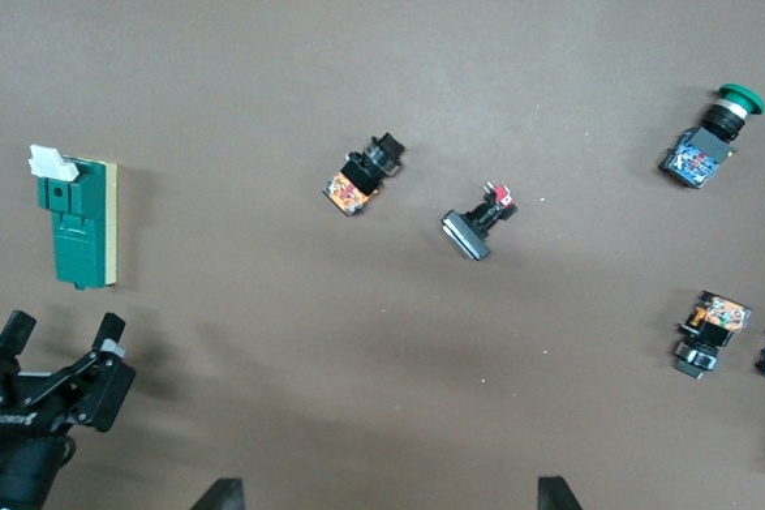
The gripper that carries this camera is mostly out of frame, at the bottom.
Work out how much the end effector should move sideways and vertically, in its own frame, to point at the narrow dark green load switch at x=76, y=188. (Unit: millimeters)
294mm left and 139mm up

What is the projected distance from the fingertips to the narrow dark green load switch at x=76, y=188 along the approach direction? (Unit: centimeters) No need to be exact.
30cm

